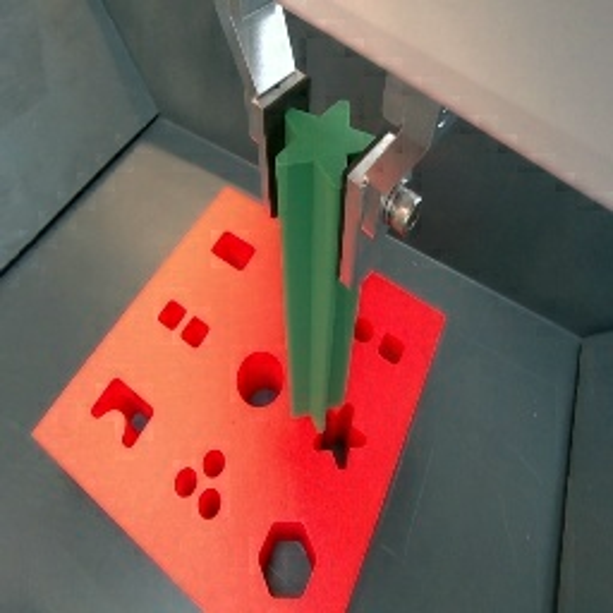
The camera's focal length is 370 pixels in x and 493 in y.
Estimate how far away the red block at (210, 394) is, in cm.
26.8
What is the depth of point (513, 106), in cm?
6.6
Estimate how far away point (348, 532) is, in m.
0.241
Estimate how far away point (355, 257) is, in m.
0.125
